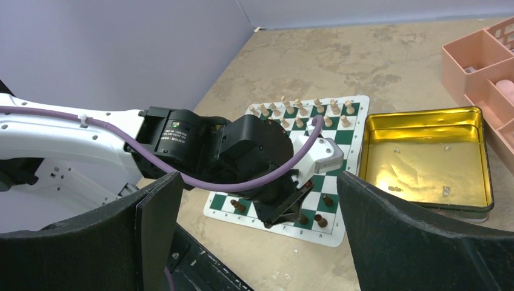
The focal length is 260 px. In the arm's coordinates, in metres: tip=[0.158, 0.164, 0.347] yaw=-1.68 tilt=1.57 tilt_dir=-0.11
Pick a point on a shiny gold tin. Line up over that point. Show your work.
Shiny gold tin: at (423, 159)
Where the gripper would land: (372, 287)
Offset right in the picture ≈ 0.134 m
Offset up in the picture ≈ 0.186 m
Picture right, in the arm's axes = (cos(yaw), sin(yaw)) = (cos(-1.68), sin(-1.68)) = (-0.109, -0.994)
Picture up, in the arm's axes = (-sin(yaw), cos(yaw)) = (0.994, -0.109)
Move = offset right × picture right + offset up × picture up = 0.134 × (-0.109, -0.994) + 0.186 × (0.994, -0.109) = (0.170, -0.153) m
New position = tip + move = (0.158, 0.164) + (0.170, -0.153) = (0.328, 0.011) m
Length of the move = √(0.170² + (-0.153)²) = 0.229 m
Lined up before moving (within 0.02 m)? 0.229 ≥ 0.02, so no
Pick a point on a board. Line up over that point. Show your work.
Board: at (327, 236)
Where the gripper would land: (372, 287)
Offset right in the picture ≈ -0.054 m
Offset up in the picture ≈ 0.088 m
Picture right, in the arm's axes = (cos(yaw), sin(yaw)) = (cos(-1.68), sin(-1.68)) = (-0.109, -0.994)
Picture up, in the arm's axes = (-sin(yaw), cos(yaw)) = (0.994, -0.109)
Move = offset right × picture right + offset up × picture up = -0.054 × (-0.109, -0.994) + 0.088 × (0.994, -0.109) = (0.093, 0.044) m
New position = tip + move = (0.158, 0.164) + (0.093, 0.044) = (0.251, 0.208) m
Length of the move = √(0.093² + 0.044²) = 0.103 m
Lined up before moving (within 0.02 m)? 0.103 ≥ 0.02, so no
